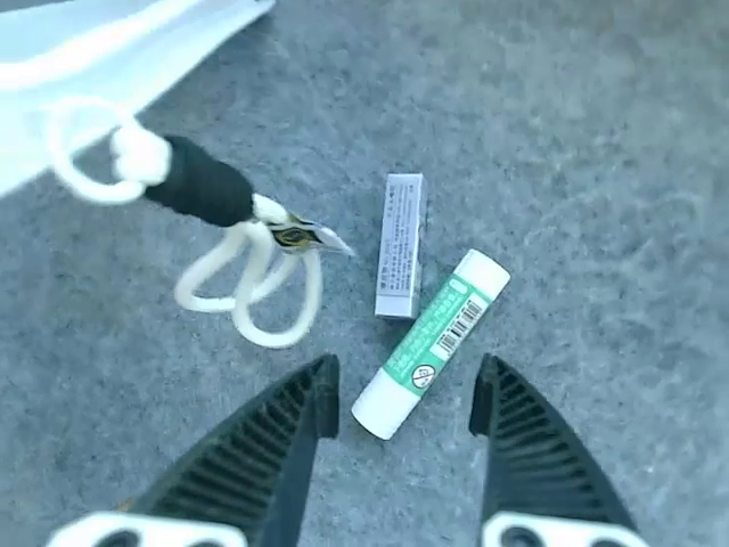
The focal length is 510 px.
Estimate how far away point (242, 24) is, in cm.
26.6
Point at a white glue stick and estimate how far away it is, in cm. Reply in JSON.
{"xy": [431, 343], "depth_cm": 20.2}
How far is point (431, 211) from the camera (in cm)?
22.8
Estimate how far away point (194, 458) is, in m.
0.09
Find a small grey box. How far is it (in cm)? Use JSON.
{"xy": [400, 244], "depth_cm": 21.2}
